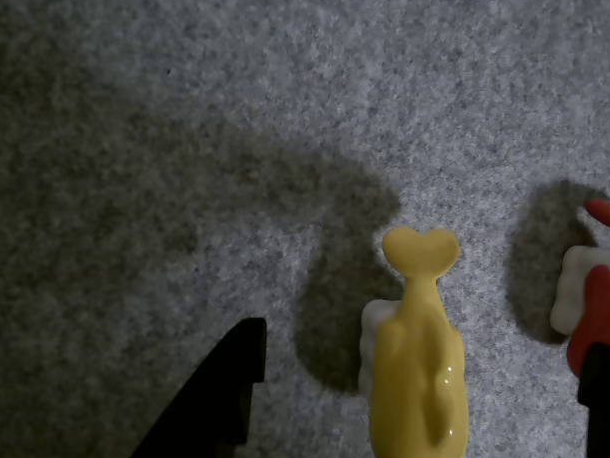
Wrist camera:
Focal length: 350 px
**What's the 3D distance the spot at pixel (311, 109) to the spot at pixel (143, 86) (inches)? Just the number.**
3

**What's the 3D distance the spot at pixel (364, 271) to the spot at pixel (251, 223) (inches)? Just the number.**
2

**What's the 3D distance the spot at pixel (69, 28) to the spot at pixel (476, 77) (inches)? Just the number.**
8

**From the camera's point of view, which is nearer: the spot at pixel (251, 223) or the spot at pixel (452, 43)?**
spot at pixel (251, 223)

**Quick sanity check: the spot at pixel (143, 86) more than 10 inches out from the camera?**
Nope

